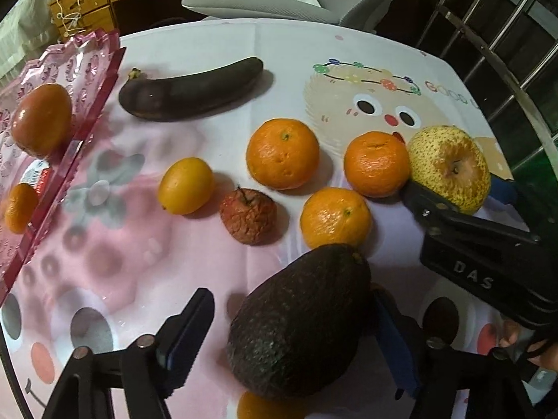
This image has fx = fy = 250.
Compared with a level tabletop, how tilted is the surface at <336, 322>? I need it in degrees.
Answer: 16
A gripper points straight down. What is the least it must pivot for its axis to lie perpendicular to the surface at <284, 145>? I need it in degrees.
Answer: 15
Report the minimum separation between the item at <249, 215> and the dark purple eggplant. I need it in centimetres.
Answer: 8
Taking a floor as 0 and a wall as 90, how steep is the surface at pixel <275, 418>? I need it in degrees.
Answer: 7
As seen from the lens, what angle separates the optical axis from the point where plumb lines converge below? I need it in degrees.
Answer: 23
